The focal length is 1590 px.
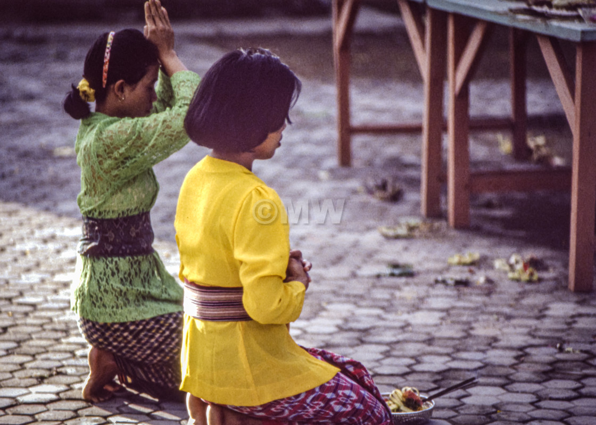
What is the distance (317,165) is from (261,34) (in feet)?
61.2

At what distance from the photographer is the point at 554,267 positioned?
9.74 m

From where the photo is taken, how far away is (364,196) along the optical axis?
13344 mm

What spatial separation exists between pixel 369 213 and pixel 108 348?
20.4ft

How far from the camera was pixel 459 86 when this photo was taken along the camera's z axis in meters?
11.0

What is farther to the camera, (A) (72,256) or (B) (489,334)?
(A) (72,256)

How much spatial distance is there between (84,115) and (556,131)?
497 inches

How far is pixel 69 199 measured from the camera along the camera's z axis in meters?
13.2

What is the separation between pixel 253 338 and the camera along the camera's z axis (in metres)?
4.47

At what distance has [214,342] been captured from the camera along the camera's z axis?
4.50m

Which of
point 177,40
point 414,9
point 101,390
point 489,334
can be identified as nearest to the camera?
point 101,390

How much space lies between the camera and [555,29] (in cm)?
820

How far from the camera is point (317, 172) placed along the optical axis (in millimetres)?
14875

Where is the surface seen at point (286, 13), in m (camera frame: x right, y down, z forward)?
(-0.28, -4.91, 39.19)

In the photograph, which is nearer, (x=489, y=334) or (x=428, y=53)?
(x=489, y=334)

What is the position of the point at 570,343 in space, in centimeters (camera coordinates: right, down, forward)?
(128, 62, 750)

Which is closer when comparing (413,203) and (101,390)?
(101,390)

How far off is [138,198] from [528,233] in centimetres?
545

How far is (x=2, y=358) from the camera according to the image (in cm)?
732

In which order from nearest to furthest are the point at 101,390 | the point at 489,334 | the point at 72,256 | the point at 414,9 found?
the point at 101,390 → the point at 489,334 → the point at 72,256 → the point at 414,9

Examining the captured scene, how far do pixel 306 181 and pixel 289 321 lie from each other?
9865mm

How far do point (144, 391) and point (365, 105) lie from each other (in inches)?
581

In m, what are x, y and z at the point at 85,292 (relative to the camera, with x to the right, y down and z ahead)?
(-0.83, 0.32, 6.25)
